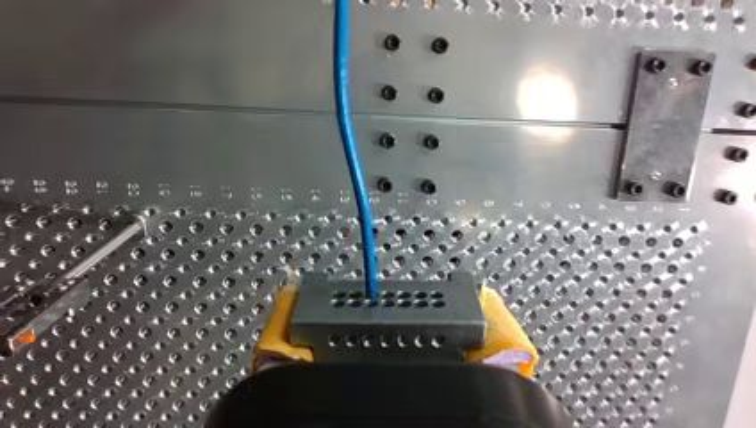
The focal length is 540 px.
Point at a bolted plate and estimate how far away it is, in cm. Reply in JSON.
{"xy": [660, 125], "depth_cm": 35.8}
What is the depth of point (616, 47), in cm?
34.7
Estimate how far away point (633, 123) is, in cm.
35.7
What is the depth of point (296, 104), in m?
0.346
